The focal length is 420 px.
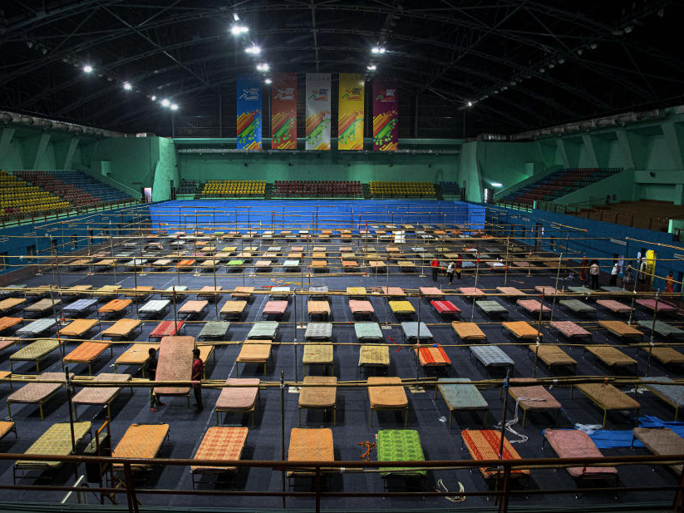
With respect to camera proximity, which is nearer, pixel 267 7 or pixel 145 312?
pixel 145 312

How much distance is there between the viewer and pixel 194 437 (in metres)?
7.85

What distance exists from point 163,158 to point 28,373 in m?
30.4

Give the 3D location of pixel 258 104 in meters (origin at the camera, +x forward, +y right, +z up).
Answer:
(35.59, -7.05, 12.84)

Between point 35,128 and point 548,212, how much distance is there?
35.2 m

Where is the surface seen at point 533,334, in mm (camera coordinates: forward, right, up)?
(11828, 5254, -2144)

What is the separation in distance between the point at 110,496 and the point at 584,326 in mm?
13744

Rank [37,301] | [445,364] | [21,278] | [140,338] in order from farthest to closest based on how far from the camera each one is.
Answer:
[21,278], [37,301], [140,338], [445,364]

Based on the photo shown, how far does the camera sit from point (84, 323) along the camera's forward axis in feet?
39.6

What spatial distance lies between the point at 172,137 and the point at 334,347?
1356 inches

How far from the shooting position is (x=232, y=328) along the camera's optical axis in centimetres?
1328

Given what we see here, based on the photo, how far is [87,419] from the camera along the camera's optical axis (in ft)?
27.6

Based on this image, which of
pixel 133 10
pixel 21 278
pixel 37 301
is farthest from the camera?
pixel 133 10

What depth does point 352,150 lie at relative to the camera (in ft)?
121

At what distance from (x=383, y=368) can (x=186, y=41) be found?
23.7 metres

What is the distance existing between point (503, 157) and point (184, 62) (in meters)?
27.5

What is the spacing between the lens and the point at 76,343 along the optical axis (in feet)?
38.6

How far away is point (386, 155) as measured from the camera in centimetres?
4189

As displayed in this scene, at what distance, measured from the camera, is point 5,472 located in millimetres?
6783

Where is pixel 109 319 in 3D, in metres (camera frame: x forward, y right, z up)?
(13.68, -7.65, -2.08)

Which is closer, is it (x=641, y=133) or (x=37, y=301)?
(x=37, y=301)

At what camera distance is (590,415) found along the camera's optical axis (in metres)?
8.89
